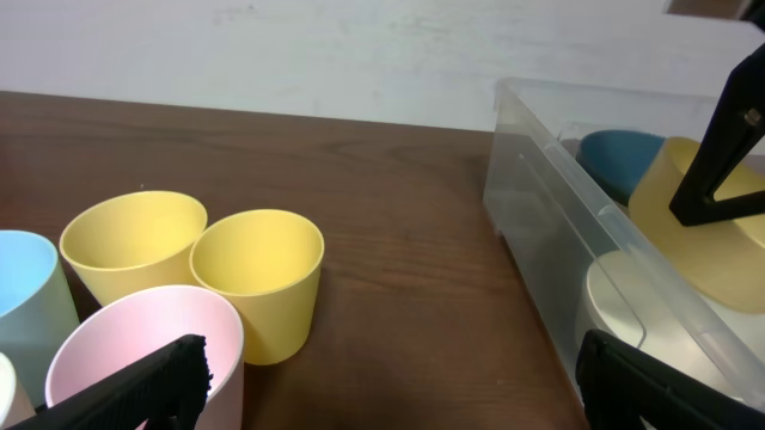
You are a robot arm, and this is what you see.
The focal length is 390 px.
Prompt: Is the yellow cup near column 258, row 251 further left than the gripper is? Write 1 for yes and 0 for no.
Response: 1

Prompt: how far forward must the claw go to be level with the yellow cup near column 258, row 251
(Unit: inches) No need to be exact. Just the number.
Response: 6

